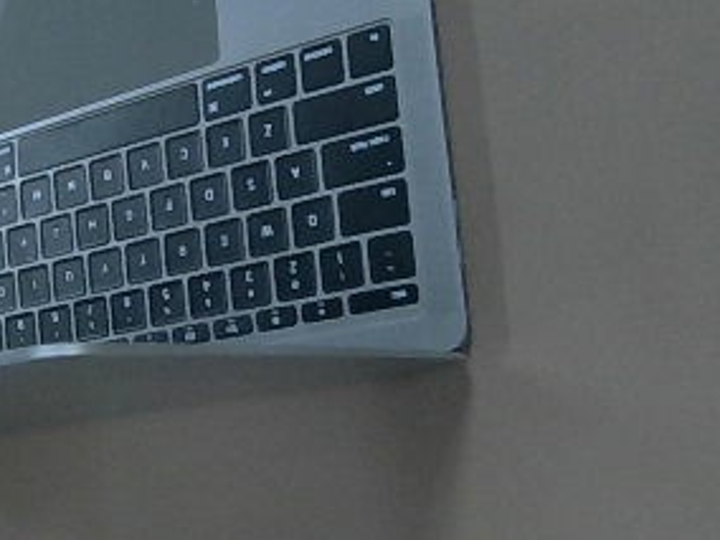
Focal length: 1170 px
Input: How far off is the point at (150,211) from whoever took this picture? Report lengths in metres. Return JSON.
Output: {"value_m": 0.458}
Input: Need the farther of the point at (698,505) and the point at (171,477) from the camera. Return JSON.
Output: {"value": "point at (171,477)"}
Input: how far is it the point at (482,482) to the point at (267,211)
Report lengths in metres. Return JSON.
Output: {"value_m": 0.126}
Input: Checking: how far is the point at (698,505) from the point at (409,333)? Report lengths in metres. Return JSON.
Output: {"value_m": 0.106}
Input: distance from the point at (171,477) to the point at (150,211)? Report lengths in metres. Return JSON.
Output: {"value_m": 0.105}
